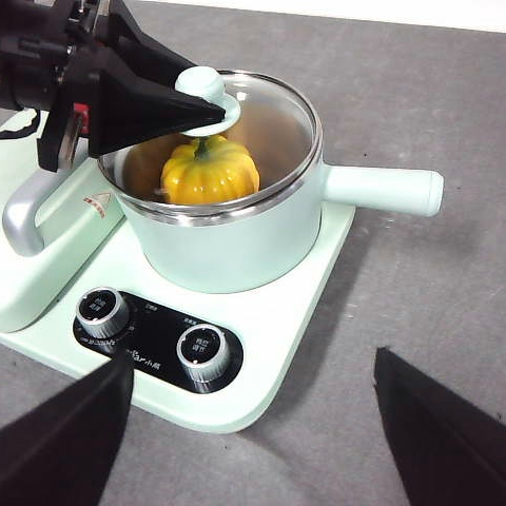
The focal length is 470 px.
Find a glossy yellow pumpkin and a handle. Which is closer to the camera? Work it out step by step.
Glossy yellow pumpkin: at (207, 171), depth ≈ 37.3 cm
Handle: at (399, 190), depth ≈ 32.1 cm
Comparison: 32.1 < 37.3
Closer to the camera: handle
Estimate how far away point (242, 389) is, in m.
0.306
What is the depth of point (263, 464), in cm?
32.9
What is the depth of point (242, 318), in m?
0.340
